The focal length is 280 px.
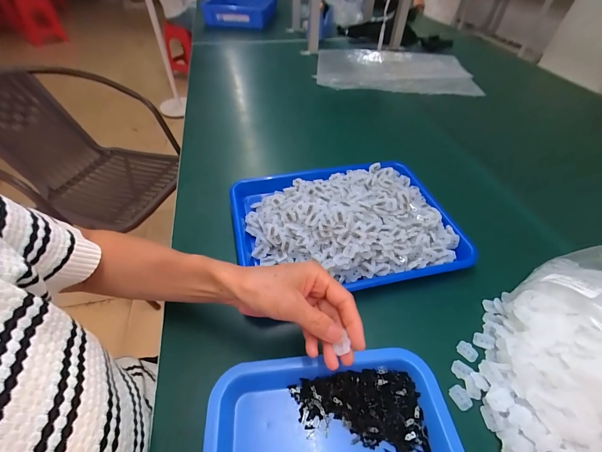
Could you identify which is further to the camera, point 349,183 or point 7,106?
point 7,106

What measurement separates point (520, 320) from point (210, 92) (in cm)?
137.5

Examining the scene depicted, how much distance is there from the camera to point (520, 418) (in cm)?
27.2

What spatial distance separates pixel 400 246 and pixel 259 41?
1.038 meters

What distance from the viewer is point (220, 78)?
3.972ft

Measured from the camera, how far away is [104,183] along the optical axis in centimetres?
106.2

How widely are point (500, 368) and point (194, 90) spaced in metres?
1.460

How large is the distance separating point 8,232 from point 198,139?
1.551 m

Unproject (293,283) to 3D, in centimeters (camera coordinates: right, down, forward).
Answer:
(-0.7, 5.4, 26.5)

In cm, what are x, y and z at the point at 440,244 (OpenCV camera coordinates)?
(20.0, 2.7, 40.5)

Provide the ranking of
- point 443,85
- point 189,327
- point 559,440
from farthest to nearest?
point 443,85 > point 189,327 > point 559,440

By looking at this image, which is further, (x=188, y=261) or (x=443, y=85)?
(x=443, y=85)

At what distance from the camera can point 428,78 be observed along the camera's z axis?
2.784 feet

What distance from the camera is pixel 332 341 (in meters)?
0.263

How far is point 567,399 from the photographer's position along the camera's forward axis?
25.7 centimetres

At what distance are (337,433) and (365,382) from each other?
54mm

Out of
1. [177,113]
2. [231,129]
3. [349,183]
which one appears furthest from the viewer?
[177,113]

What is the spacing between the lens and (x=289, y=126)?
1501 mm

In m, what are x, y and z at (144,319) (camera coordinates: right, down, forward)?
(-0.589, 0.353, 1.067)

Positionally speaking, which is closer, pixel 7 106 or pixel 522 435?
pixel 522 435

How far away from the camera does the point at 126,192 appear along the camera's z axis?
3.447 feet

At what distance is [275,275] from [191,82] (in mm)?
1309

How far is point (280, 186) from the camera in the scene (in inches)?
19.84
